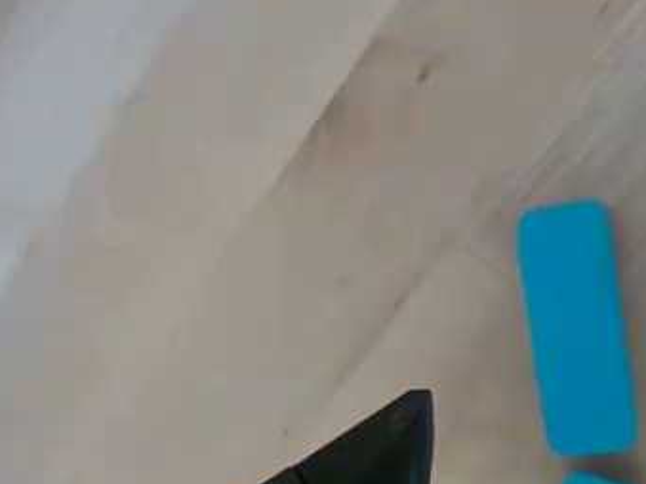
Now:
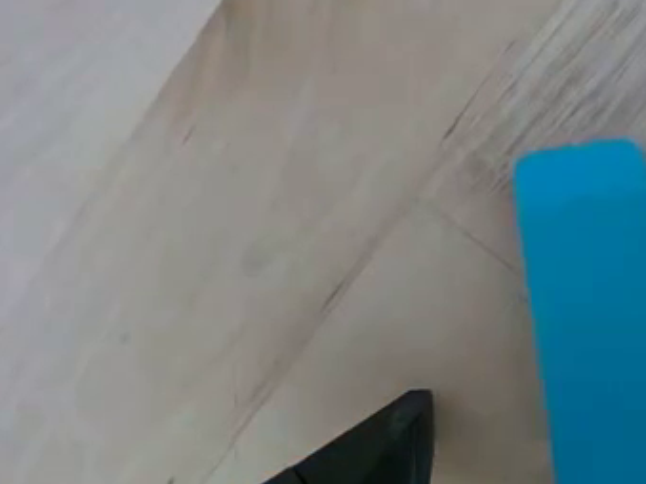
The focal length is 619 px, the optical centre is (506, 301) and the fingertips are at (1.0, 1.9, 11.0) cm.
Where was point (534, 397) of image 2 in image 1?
[531, 379]
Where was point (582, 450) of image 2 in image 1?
[559, 415]
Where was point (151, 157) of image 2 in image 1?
[278, 212]
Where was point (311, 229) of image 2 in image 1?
[382, 262]
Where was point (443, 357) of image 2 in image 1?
[468, 350]
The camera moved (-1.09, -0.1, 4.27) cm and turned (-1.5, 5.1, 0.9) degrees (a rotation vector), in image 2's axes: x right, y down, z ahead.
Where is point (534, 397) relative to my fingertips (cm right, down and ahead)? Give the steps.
Same point in image 1: (531, 379)
Lens distortion: small
Without the rotation = (531, 379) rotated by (1.5, -5.1, -0.9) degrees = (477, 363)
Disparity in x = 477 − 534 = -57 px
Pixels from centre = 477 − 506 = -29 px
Depth = (focal length × move right − pixels from centre × move ahead) / disparity = (619 × (-1.09) − (-29) × 4.27) / (-57) = (-674.71 − (-123.83)) / (-57) = -550.88 / (-57) = 9.7 cm
Right of the camera = (x − centre x) × depth / focal length = (534 − 506) × 9.7 / 619 = 0.4 cm
Down from the camera = (y − centre y) × depth / focal length = (397 − 301) × 9.7 / 619 = 1.5 cm
Offset = (right, down, depth) − fingertips = (0.4, 1.5, 9.7) − (1.0, 1.9, 11.0) = (-0.6, -0.4, -1.3) cm
Would closing now pinch that exact spot? yes
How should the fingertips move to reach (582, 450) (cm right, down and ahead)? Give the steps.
Same point in image 1: (559, 415)
Lens distortion: small
Without the rotation = (559, 415) rotated by (1.5, -5.1, -0.9) degrees = (505, 398)
Disparity in x = 505 − 582 = -77 px
Pixels from centre = 505 − 506 = -1 px
Depth = (focal length × move right − pixels from centre × move ahead) / disparity = (619 × (-1.09) − (-1) × 4.27) / (-77) = (-674.71 − (-4.27)) / (-77) = -670.44 / (-77) = 8.7 cm
Right of the camera = (x − centre x) × depth / focal length = (582 − 506) × 8.7 / 619 = 1.1 cm
Down from the camera = (y − centre y) × depth / focal length = (450 − 301) × 8.7 / 619 = 2.1 cm
Offset = (right, down, depth) − fingertips = (1.1, 2.1, 8.7) − (1.0, 1.9, 11.0) = (0.1, 0.2, -2.3) cm
Would closing now pinch that exact spot? yes
